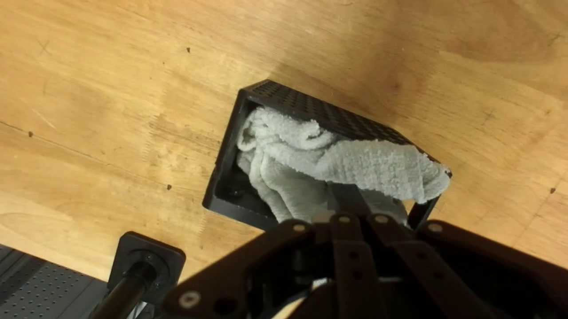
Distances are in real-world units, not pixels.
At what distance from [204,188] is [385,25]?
0.786 ft

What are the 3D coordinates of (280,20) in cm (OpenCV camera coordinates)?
(-0.5, -12.8, 29.5)

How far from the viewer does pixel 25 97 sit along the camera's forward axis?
13.07 inches

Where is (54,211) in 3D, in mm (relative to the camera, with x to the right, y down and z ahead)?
(-262, 57, 370)

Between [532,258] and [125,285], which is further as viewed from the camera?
[125,285]

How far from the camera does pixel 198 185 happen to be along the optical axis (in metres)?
0.349

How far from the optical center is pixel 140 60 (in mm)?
314

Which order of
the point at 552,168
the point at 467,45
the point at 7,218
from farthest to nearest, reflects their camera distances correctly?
the point at 7,218 > the point at 552,168 > the point at 467,45

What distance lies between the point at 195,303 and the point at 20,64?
36.2cm

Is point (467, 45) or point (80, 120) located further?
point (80, 120)

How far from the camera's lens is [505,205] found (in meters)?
0.336

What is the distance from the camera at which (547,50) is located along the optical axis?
0.950 ft

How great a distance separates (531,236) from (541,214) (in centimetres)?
2.7

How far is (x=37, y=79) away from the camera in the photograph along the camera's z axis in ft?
1.068

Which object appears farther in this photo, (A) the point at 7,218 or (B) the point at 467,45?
(A) the point at 7,218

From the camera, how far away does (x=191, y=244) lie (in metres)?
0.372

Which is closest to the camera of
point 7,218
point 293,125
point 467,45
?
point 293,125

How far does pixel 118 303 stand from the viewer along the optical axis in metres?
0.315

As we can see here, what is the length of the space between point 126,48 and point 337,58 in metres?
0.201

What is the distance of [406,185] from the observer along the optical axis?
0.169 meters

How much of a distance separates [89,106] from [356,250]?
1.082 ft

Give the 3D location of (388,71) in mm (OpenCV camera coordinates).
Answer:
(96, -83, 303)

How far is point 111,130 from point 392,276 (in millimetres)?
324
